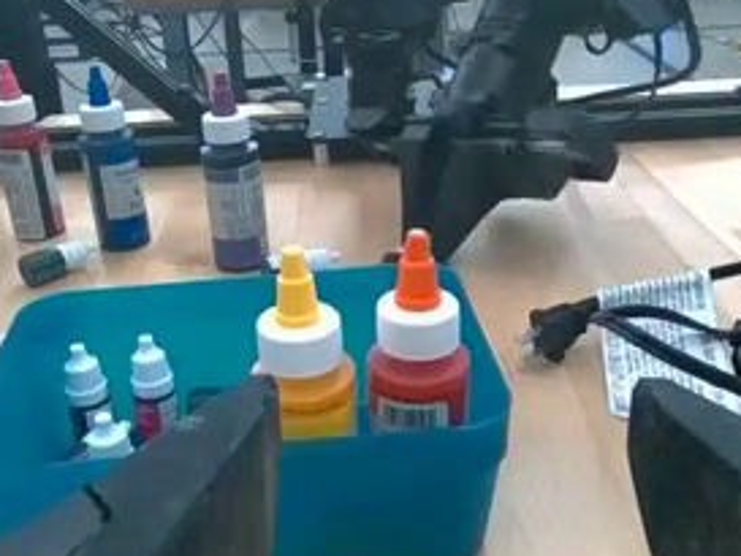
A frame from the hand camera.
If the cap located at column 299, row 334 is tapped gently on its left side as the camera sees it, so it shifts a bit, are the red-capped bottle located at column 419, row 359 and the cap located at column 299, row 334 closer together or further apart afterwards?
closer together
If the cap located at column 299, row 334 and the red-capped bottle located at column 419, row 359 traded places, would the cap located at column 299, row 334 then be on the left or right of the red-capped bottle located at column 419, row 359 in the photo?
right
